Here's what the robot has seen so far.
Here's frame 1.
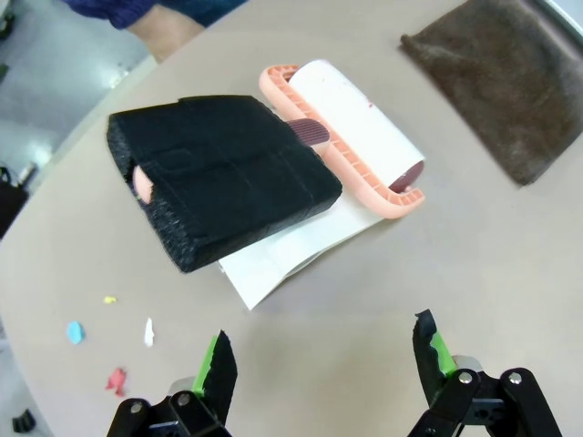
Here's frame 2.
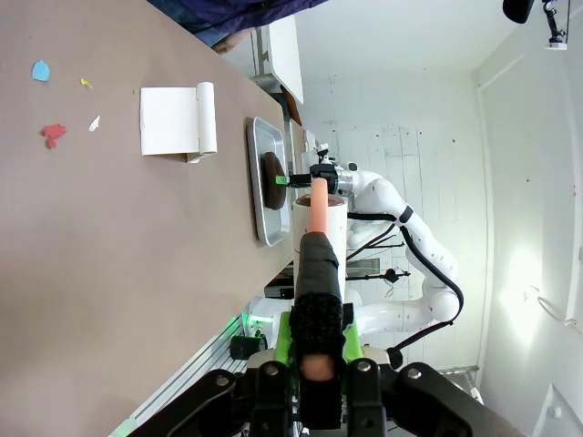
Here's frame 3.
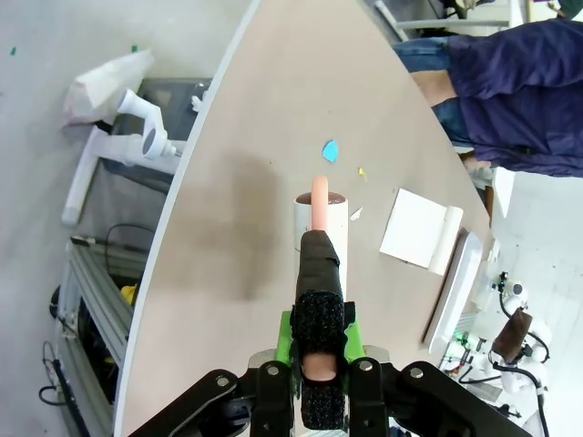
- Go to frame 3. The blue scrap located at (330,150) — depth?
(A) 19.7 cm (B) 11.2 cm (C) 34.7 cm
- C
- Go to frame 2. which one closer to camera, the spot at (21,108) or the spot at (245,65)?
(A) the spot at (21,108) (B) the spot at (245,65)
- A
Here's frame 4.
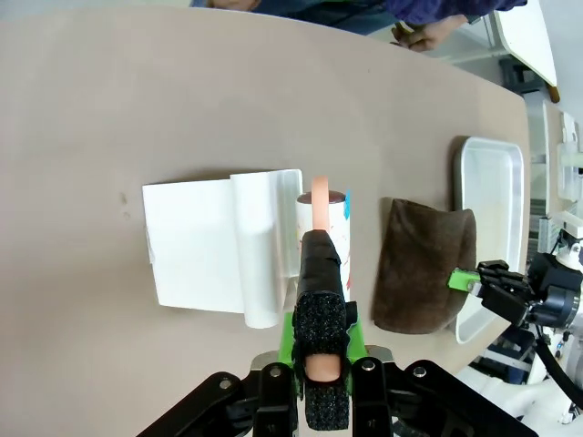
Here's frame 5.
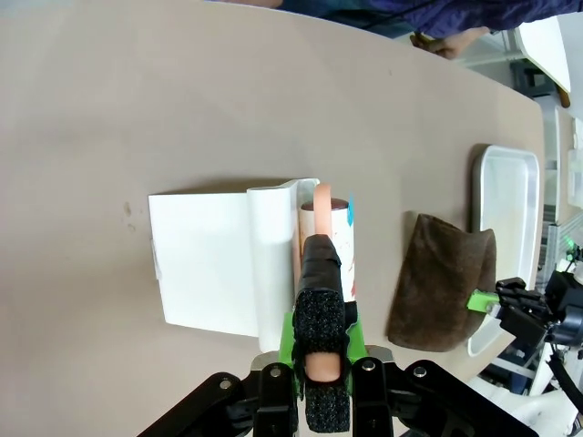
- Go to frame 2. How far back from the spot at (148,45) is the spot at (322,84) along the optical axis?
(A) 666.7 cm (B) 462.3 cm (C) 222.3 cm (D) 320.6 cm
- D
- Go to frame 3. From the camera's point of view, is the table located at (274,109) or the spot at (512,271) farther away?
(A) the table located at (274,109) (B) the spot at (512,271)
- B
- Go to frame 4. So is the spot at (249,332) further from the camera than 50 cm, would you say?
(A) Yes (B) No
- B
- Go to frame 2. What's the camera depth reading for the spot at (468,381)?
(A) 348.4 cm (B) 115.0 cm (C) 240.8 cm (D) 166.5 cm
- A
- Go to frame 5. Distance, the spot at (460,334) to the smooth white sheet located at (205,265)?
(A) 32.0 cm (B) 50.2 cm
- A
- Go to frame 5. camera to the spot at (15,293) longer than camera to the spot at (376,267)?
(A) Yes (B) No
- B
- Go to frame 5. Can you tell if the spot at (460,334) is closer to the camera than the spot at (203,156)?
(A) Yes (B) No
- B
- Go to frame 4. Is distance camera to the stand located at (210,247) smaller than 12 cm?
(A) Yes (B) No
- B
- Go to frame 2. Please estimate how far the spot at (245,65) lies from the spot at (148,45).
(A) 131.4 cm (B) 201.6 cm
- B
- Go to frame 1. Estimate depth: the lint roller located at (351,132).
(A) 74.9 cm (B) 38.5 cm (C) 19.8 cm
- C
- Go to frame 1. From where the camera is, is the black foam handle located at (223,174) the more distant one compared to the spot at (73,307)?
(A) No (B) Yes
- A
